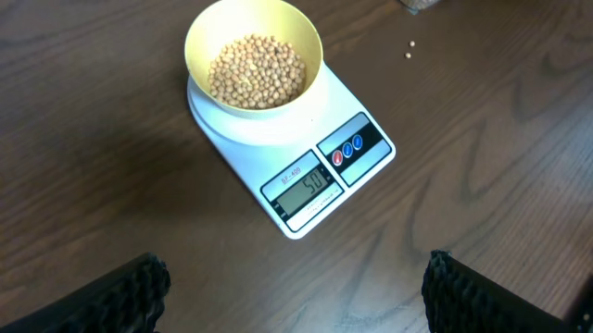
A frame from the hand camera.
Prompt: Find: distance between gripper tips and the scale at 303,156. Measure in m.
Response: about 0.211 metres

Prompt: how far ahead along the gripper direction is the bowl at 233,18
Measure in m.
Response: about 0.245 metres

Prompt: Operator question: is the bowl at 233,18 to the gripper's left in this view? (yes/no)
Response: yes

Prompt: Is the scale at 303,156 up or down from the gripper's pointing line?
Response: down

